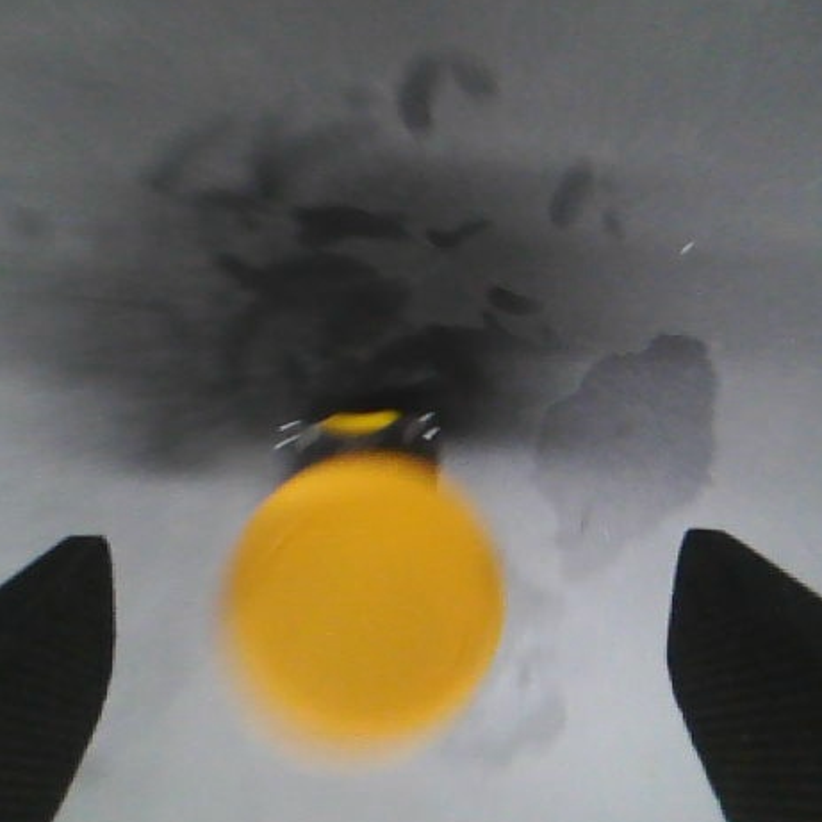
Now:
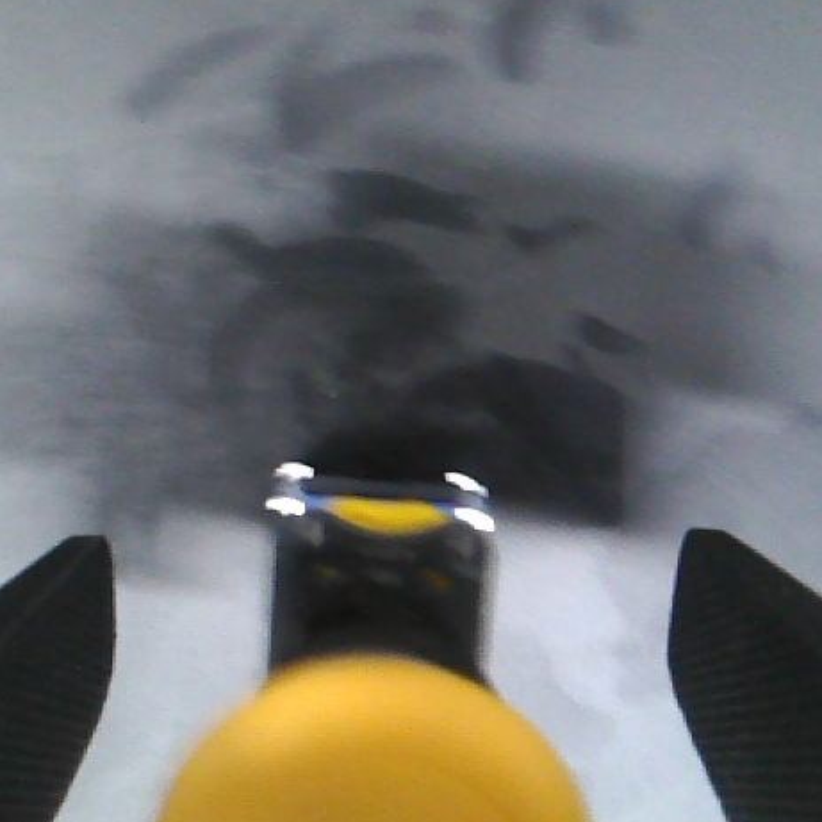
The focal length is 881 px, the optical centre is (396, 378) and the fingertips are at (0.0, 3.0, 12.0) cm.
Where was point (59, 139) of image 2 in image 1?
[100, 213]
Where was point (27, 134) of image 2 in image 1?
[77, 212]
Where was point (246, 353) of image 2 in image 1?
[251, 349]
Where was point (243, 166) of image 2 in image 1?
[232, 214]
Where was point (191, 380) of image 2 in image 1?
[213, 374]
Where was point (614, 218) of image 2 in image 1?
[502, 217]
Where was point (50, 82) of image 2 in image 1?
[89, 174]
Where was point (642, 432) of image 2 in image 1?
[547, 368]
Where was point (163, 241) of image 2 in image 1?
[183, 275]
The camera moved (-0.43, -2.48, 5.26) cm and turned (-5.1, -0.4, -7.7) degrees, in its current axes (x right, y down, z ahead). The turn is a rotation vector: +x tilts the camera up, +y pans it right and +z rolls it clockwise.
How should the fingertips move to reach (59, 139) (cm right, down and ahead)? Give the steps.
In image 1: (100, 213)
Lens distortion: small
Corrected for the turn = (100, 213) rotated by (5.1, 0.4, 7.7) degrees = (131, 92)
Shift in x = 131 - 59 = 72 px
Pixels from centre = 131 - 396 = -265 px
Depth = (focal length × move right - pixels from centre × move ahead) / shift = (881 × (-0.43) - (-265) × 5.26) / 72 = (-378.83 - (-1393.9)) / 72 = 1015.07 / 72 = 14.1 cm
Right of the camera = (x - centre x) × depth / focal length = (59 - 396) × 14.1 / 881 = -5.4 cm
Down from the camera = (y - centre y) × depth / focal length = (139 - 378) × 14.1 / 881 = -3.8 cm
From the fingertips = (right, down, depth) - fingertips = (-5.4, -3.8, 14.1) - (0.0, 3.0, 12.0) = (-5.4, -6.8, 2.1) cm
Is that point where the fingertips would close? no
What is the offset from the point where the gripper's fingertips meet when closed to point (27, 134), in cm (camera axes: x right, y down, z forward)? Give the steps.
In image 1: (77, 212)
Lens distortion: small
Corrected for the turn = (77, 212) rotated by (5.1, 0.4, 7.7) degrees = (108, 88)
Shift in x = 108 - 27 = 81 px
Pixels from centre = 108 - 396 = -288 px
Depth = (focal length × move right - pixels from centre × move ahead) / shift = (881 × (-0.43) - (-288) × 5.26) / 81 = (-378.83 - (-1514.88)) / 81 = 1136.05 / 81 = 14.0 cm
Right of the camera = (x - centre x) × depth / focal length = (27 - 396) × 14.0 / 881 = -5.9 cm
Down from the camera = (y - centre y) × depth / focal length = (134 - 378) × 14.0 / 881 = -3.9 cm
From the fingertips = (right, down, depth) - fingertips = (-5.9, -3.9, 14.0) - (0.0, 3.0, 12.0) = (-5.9, -6.9, 2.0) cm
Is that point where the fingertips would close? no
